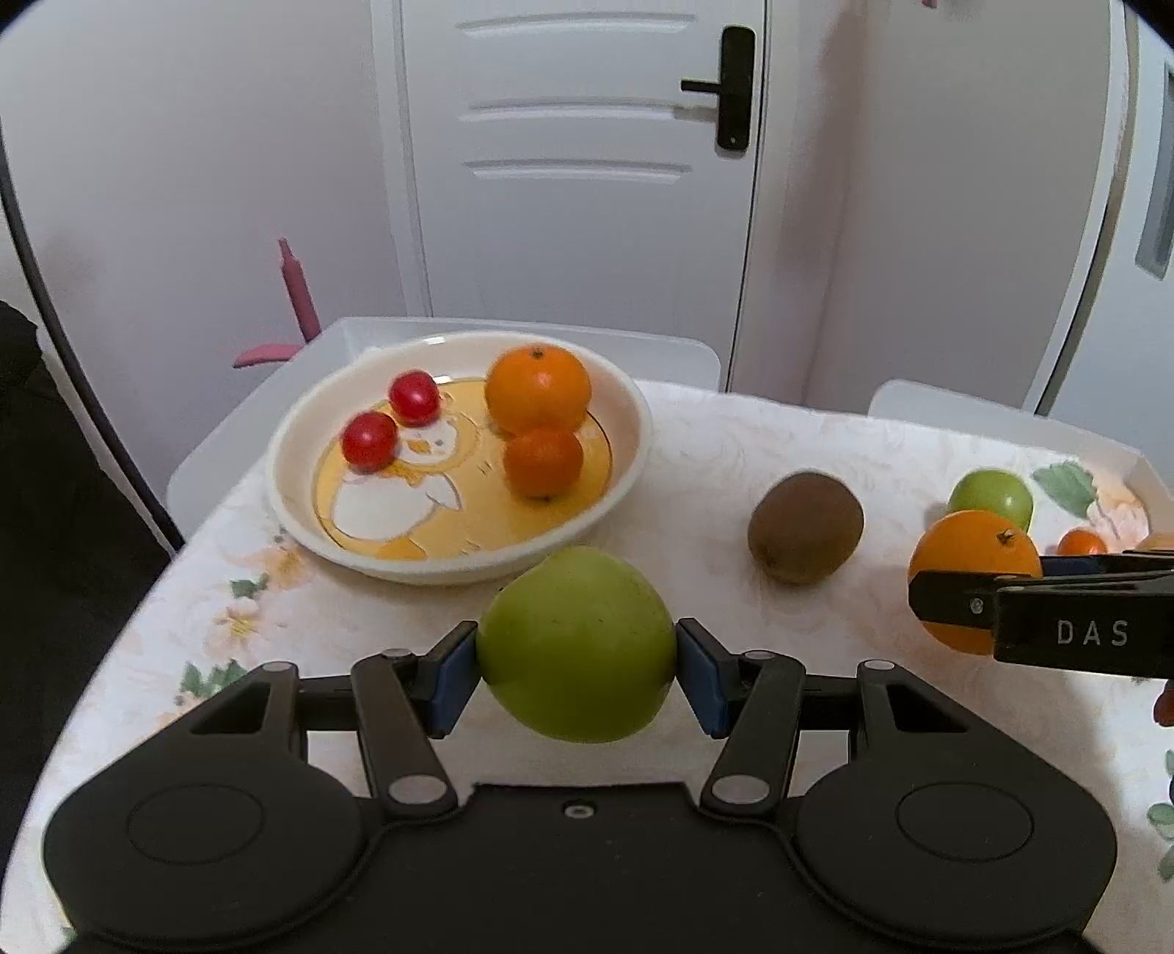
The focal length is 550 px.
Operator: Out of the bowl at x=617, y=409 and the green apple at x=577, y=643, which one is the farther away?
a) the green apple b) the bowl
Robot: b)
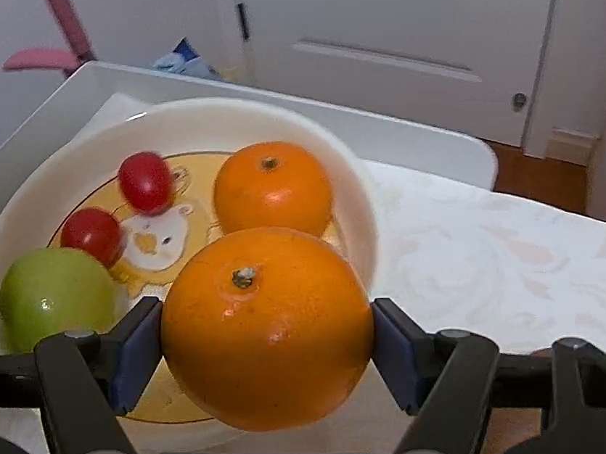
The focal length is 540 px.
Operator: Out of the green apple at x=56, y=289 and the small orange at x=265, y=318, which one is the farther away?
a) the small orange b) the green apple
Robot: b)
